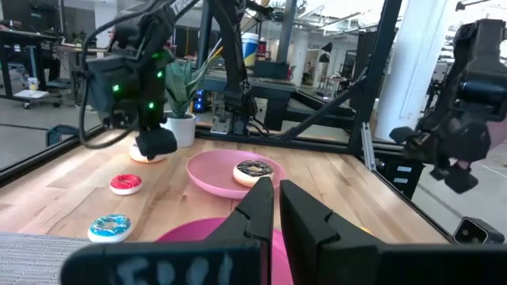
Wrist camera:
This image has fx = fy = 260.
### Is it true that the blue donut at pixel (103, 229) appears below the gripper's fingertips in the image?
Yes.

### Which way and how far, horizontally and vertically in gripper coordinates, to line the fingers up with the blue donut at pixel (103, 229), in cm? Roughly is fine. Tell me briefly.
You'd move 19 cm to the left and 14 cm down.

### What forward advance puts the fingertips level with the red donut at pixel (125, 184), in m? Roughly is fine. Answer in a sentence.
The forward offset of the red donut at pixel (125, 184) from the gripper's fingertips along the gripper's axis is 0.26 m.

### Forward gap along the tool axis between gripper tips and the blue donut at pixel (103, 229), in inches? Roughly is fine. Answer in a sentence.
Ignoring sideways offset, the blue donut at pixel (103, 229) is ahead of the fingertips along the gripper's pointing direction by 6 in.

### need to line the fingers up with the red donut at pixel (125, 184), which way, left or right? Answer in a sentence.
From the hand's current position, the red donut at pixel (125, 184) is to the left.

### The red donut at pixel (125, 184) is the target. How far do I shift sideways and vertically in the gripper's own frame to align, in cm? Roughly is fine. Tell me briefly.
Move 22 cm to the left and 14 cm down.

